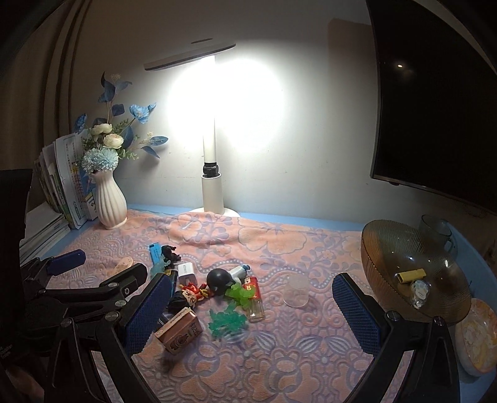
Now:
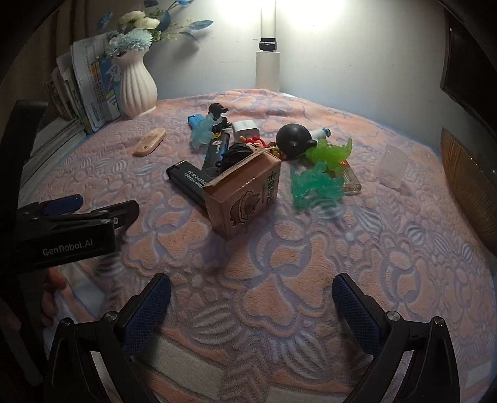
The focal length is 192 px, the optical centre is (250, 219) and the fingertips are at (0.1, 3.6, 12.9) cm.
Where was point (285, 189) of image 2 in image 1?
[206, 326]
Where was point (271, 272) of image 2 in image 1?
[195, 374]
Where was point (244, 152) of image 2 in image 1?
[180, 301]
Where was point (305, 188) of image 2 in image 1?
[220, 324]
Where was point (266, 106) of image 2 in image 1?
[208, 235]
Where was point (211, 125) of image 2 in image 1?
[163, 266]
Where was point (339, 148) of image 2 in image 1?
[247, 290]
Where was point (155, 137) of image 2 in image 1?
[126, 267]
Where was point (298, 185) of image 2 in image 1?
[215, 322]
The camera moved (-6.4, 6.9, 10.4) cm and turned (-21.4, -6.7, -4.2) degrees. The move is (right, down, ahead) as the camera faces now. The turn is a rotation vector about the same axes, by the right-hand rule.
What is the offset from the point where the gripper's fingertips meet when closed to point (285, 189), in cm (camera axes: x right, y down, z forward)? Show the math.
Match in image 1: (206, 326)
Lens distortion: too large to triangulate
Estimated depth ≈ 16.6 cm
Right of the camera = (x − centre x) × depth ÷ focal length = (285 − 250) × 16.6 ÷ 192 = 3.0 cm
Down from the camera = (y − centre y) × depth ÷ focal length = (189 − 219) × 16.6 ÷ 192 = -2.6 cm
From the fingertips = (right, down, depth) − fingertips = (3.0, -2.6, 16.6) − (0.1, 3.6, 12.9) = (2.9, -6.2, 3.7) cm
Would closing now pinch that exact spot? no
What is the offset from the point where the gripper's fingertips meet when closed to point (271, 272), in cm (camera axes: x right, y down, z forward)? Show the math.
Match in image 1: (195, 374)
Lens distortion: too large to triangulate
Estimated depth ≈ 11.6 cm
Right of the camera = (x − centre x) × depth ÷ focal length = (271 − 250) × 11.6 ÷ 192 = 1.3 cm
Down from the camera = (y − centre y) × depth ÷ focal length = (272 − 219) × 11.6 ÷ 192 = 3.2 cm
From the fingertips = (right, down, depth) − fingertips = (1.3, 3.2, 11.6) − (0.1, 3.6, 12.9) = (1.2, -0.4, -1.3) cm
Would closing now pinch that exact spot? yes
